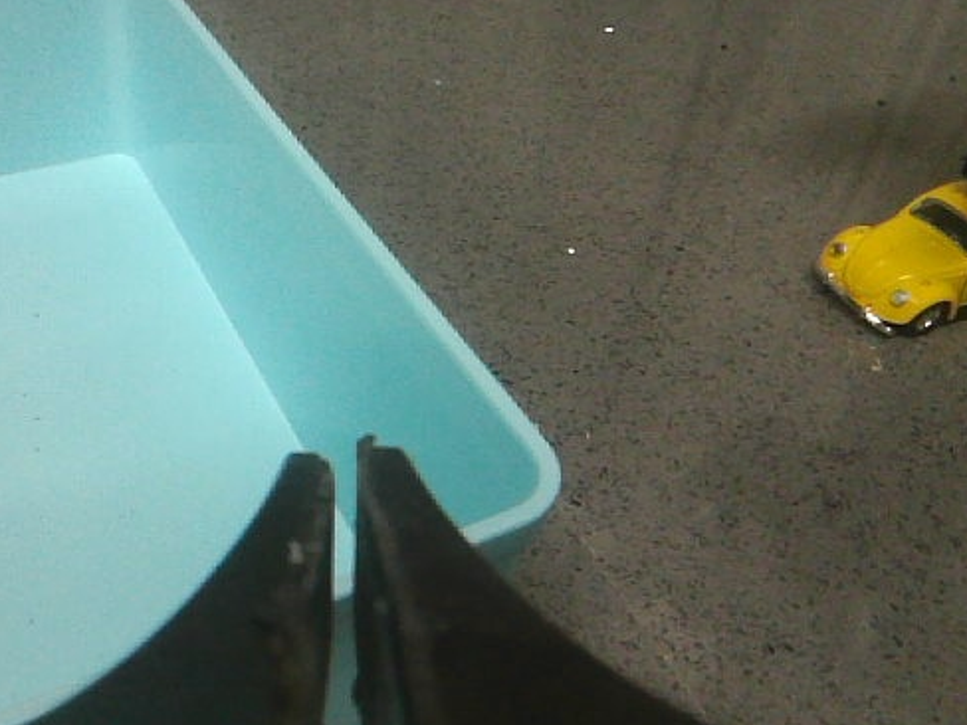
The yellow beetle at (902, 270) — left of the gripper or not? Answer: No
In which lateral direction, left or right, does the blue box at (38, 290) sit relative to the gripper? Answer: Left
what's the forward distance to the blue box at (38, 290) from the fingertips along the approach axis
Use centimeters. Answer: 25.4 cm
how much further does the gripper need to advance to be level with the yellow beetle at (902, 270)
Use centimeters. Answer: 26.4 cm
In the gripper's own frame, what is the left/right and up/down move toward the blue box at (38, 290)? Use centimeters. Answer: Left by 11.2 cm, down by 5.9 cm
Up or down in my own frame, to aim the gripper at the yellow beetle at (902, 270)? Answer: Down
